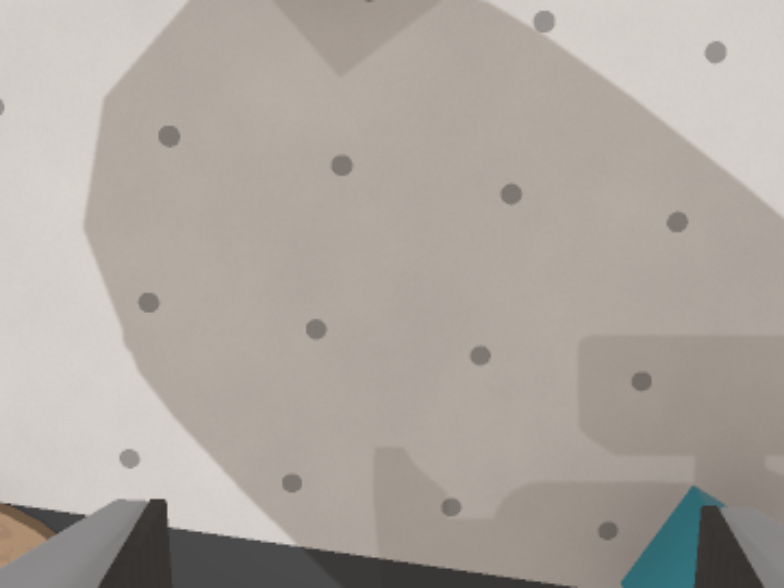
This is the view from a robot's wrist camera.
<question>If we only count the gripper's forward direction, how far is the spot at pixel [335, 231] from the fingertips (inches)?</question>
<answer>4 inches.</answer>
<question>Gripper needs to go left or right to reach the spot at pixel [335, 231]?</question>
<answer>Left.</answer>
